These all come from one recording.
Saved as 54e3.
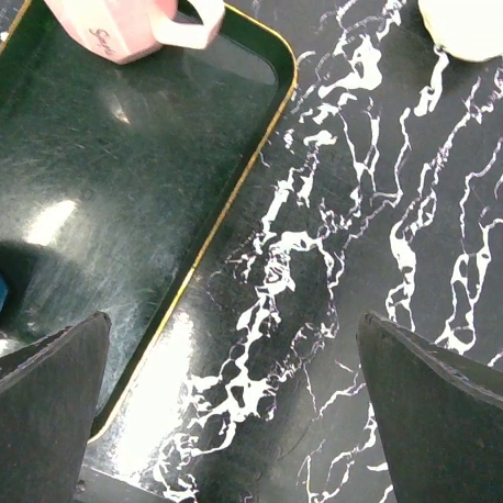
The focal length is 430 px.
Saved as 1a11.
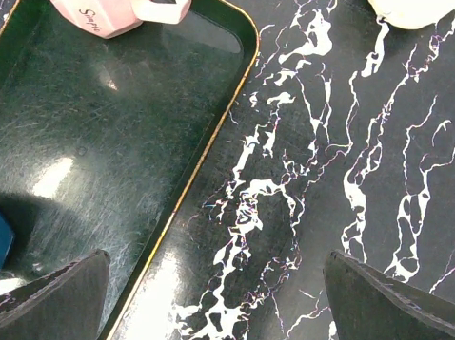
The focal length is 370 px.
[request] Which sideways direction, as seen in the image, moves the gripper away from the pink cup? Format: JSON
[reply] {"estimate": "right"}
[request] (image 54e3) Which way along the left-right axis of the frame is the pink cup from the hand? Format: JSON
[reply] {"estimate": "left"}
